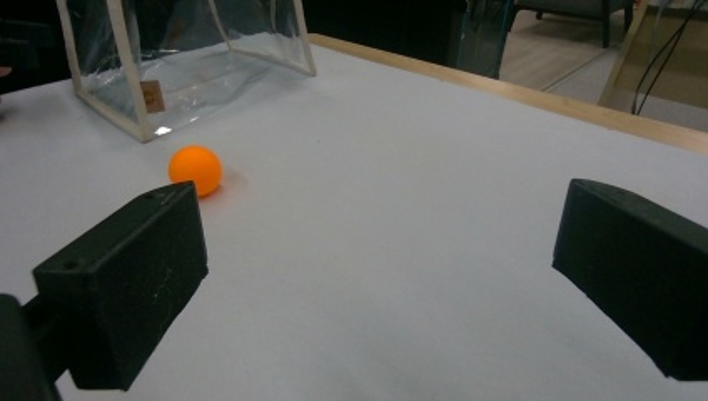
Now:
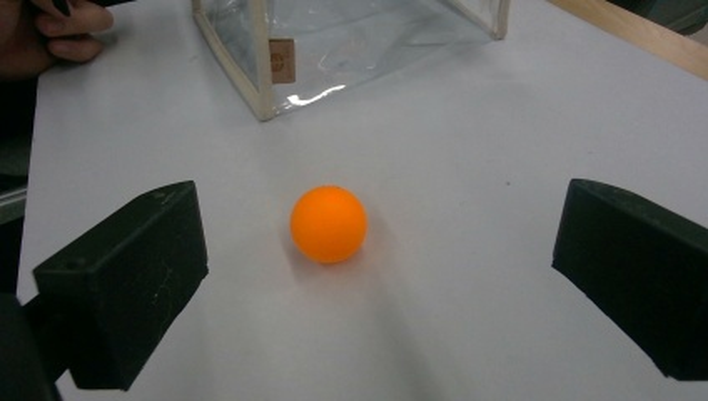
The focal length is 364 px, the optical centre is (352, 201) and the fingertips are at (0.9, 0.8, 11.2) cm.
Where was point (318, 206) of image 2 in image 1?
[184, 156]
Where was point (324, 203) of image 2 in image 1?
[188, 153]
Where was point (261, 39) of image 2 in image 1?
[133, 81]
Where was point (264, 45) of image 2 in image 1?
[137, 86]
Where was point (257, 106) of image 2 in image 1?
[139, 133]
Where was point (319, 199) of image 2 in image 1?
[185, 152]
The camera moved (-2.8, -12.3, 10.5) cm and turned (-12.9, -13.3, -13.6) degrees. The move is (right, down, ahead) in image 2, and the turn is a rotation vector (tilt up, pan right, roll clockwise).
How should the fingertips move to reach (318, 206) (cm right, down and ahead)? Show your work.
Match in image 1: (184, 156)
Lens distortion: small
Corrected for the turn = (184, 156) rotated by (12.9, 13.3, 13.6) degrees = (295, 47)
Shift in y = 47 - 206 = -159 px
Pixels from centre = 47 - 201 = -154 px
Depth = (focal length * move down - pixels from centre * move ahead) / shift = (364 * (-12.3) - (-154) * 10.5) / (-159) = (-4477.2 - (-1617)) / (-159) = -2860.2 / (-159) = 18.0 cm
Right of the camera = (x - centre x) * depth / focal length = (318 - 352) * 18.0 / 364 = -1.7 cm
Down from the camera = (y - centre y) * depth / focal length = (206 - 201) * 18.0 / 364 = 0.2 cm
Offset = (right, down, depth) - fingertips = (-1.7, 0.2, 18.0) - (0.9, 0.8, 11.2) = (-2.6, -0.6, 6.8) cm
If I closed now, would that point be between the fingertips? no
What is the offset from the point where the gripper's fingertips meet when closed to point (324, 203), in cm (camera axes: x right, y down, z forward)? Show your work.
Match in image 1: (188, 153)
Lens distortion: small
Corrected for the turn = (188, 153) rotated by (12.9, 13.3, 13.6) degrees = (299, 44)
Shift in y = 44 - 203 = -159 px
Pixels from centre = 44 - 201 = -157 px
Depth = (focal length * move down - pixels from centre * move ahead) / shift = (364 * (-12.3) - (-157) * 10.5) / (-159) = (-4477.2 - (-1648.5)) / (-159) = -2828.7 / (-159) = 17.8 cm
Right of the camera = (x - centre x) * depth / focal length = (324 - 352) * 17.8 / 364 = -1.4 cm
Down from the camera = (y - centre y) * depth / focal length = (203 - 201) * 17.8 / 364 = 0.1 cm
Offset = (right, down, depth) - fingertips = (-1.4, 0.1, 17.8) - (0.9, 0.8, 11.2) = (-2.3, -0.7, 6.6) cm
If I closed now, would that point be between the fingertips? no
